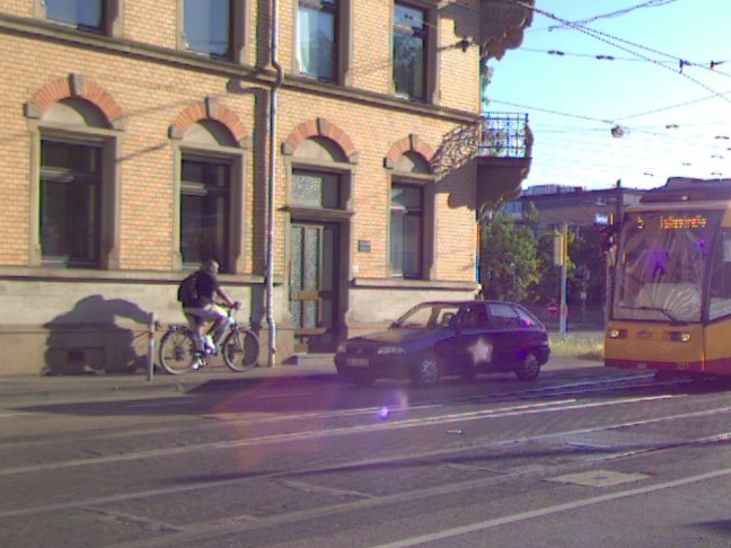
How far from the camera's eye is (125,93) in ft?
61.6

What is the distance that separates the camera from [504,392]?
15099mm

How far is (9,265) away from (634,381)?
9.43m

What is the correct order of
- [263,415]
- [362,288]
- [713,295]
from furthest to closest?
[362,288] > [713,295] > [263,415]

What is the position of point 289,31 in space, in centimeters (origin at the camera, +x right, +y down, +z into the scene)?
(-128, -424, 2096)

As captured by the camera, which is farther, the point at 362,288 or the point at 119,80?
the point at 362,288

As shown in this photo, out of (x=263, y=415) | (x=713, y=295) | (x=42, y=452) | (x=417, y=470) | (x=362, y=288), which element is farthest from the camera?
(x=362, y=288)

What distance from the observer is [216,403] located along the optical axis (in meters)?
14.0

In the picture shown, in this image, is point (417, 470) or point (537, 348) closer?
point (417, 470)

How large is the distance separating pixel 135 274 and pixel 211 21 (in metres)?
8.25

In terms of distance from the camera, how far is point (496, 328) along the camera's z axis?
1872cm

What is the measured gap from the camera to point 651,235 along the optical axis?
18053 millimetres

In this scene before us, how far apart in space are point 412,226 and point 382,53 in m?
3.45

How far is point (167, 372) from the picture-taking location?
57.2ft

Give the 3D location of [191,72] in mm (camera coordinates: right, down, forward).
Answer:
(-2782, -3222, 19541)

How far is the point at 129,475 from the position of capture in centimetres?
874

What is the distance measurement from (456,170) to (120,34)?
791 cm

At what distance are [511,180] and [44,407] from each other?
14926 mm

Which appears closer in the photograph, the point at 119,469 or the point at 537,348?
the point at 119,469

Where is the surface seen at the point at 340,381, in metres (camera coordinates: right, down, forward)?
(-0.32, 1.58, 17.37)

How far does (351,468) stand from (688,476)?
2.69 m

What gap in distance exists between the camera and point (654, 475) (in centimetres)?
836

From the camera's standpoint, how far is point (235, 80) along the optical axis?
793 inches
